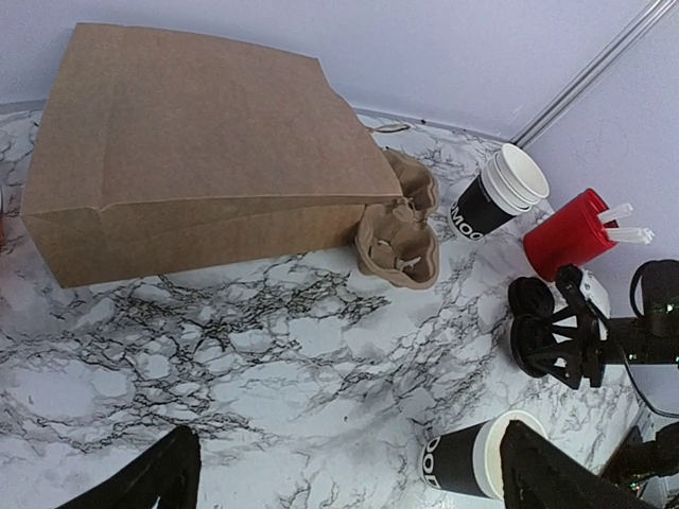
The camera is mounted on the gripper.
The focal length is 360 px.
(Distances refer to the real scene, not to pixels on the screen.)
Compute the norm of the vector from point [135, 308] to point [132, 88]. 0.194 m
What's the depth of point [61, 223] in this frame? 0.185 m
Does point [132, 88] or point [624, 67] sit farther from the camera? point [624, 67]
